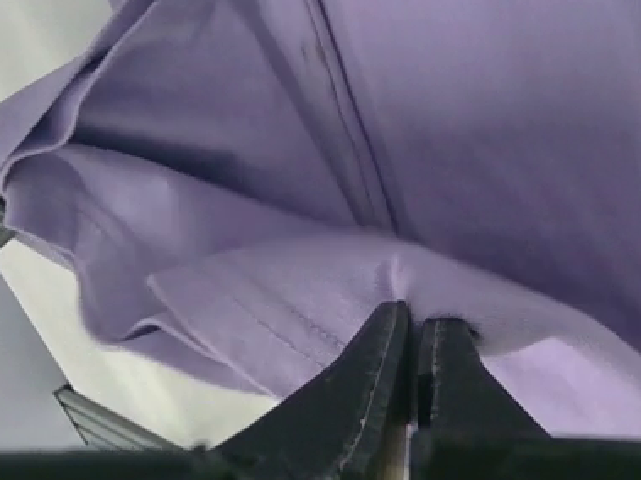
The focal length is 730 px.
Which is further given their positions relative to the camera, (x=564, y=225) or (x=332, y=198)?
(x=332, y=198)

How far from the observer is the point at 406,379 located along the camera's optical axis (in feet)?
0.344

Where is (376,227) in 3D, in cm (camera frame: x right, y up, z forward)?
(2.1, 0.5, 25.9)

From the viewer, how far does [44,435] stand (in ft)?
2.901

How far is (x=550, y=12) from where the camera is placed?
0.176 m

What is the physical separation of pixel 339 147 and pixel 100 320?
0.305ft

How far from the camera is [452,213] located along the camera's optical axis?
235mm

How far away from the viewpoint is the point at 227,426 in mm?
525

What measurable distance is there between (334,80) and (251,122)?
3.2 centimetres

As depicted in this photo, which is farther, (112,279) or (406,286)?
(112,279)

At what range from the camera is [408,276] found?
0.498ft

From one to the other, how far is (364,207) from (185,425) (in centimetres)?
39.0

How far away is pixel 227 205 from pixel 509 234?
0.088 meters

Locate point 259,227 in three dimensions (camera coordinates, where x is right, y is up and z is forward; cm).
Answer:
(-1.7, 0.4, 22.6)

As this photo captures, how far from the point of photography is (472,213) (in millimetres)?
229

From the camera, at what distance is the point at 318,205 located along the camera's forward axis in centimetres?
25.9

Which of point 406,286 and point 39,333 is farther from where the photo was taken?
point 39,333

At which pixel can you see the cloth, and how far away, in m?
[286, 315], 0.177 m
